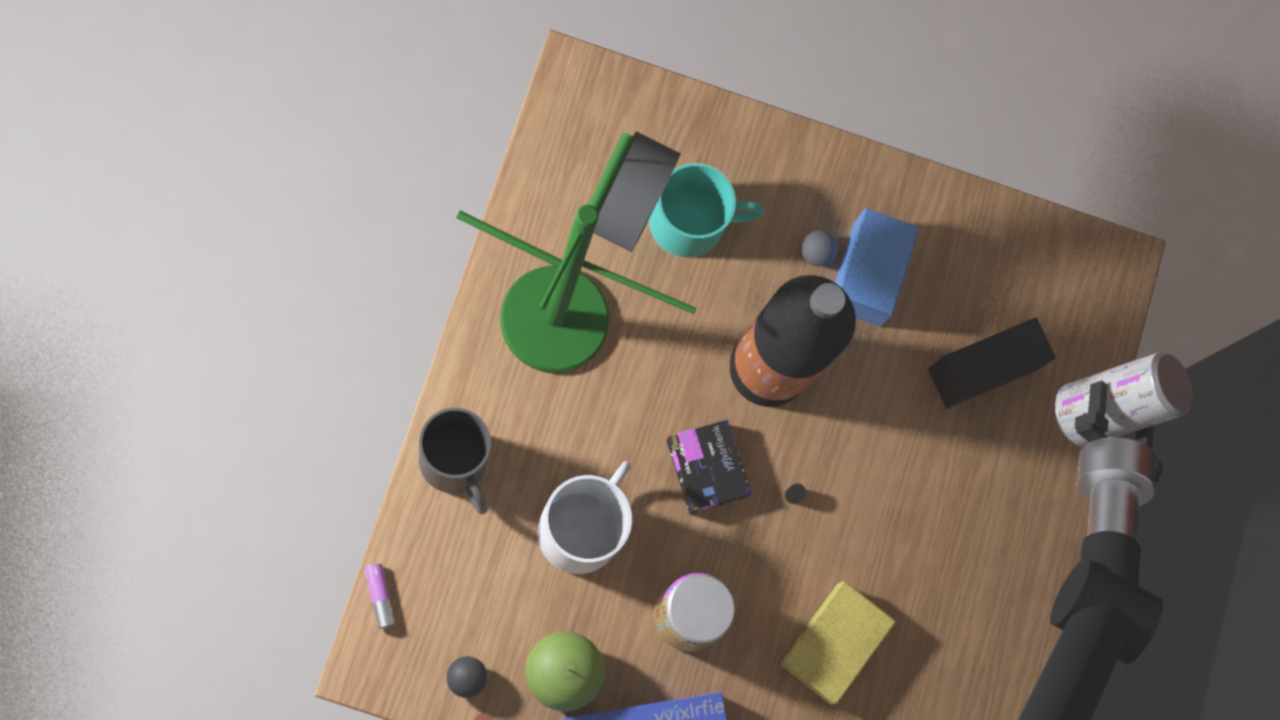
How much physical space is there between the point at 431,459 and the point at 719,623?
355 mm

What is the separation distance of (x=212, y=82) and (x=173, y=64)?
0.068 m

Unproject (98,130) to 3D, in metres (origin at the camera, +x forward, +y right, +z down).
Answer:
(3.007, -0.854, -0.362)

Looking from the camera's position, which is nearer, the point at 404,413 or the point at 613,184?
the point at 613,184

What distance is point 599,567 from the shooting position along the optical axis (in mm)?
2007

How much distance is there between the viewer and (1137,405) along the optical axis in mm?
1855

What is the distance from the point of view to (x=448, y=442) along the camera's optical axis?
2028 mm

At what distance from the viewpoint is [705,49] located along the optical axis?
10.355 feet

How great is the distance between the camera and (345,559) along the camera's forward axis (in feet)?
9.548

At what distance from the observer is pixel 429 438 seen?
6.649 feet

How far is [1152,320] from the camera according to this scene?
3147mm

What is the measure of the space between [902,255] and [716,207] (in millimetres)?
213

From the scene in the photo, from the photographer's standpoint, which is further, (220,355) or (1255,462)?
(220,355)

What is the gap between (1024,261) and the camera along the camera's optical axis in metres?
2.152

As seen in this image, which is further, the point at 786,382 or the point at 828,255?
the point at 828,255

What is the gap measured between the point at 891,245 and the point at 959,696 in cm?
49.0

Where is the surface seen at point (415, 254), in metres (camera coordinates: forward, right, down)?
(3.025, -0.356, -0.167)

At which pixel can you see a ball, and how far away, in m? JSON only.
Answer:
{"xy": [819, 248], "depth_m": 2.086}
